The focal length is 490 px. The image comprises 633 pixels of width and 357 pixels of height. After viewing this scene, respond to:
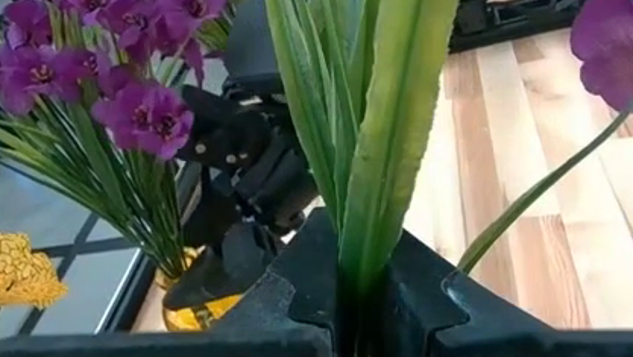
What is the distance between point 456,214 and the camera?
0.456m

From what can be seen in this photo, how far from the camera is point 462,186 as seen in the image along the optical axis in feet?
1.575

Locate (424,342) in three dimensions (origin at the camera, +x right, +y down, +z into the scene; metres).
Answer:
(0.013, 0.020, 0.062)

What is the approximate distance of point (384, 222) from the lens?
0.275 feet

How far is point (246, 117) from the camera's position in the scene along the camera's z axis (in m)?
0.278

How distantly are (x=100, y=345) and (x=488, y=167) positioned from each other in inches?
19.11

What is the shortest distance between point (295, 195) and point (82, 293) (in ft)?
6.363

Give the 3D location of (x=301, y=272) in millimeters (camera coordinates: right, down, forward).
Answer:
(-2, 14, 75)

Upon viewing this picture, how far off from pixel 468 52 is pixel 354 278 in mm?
615

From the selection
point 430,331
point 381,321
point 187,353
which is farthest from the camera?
point 381,321

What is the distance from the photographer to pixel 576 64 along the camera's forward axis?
54.9cm

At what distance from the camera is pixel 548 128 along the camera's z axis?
493 millimetres

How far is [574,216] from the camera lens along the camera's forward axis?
41.2cm

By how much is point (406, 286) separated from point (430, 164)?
459 millimetres

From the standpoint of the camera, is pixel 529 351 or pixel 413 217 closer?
pixel 529 351

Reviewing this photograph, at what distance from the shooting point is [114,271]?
1977mm

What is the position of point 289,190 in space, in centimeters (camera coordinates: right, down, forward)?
(-1.6, 0.7, 29.0)

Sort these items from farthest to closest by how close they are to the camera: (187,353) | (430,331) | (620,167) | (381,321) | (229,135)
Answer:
(620,167) > (229,135) > (381,321) > (430,331) > (187,353)

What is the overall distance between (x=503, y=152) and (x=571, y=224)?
107 millimetres

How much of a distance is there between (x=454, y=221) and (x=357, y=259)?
383 mm

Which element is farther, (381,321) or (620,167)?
(620,167)

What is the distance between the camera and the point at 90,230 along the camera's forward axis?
89.08 inches

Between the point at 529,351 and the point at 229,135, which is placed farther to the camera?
the point at 229,135
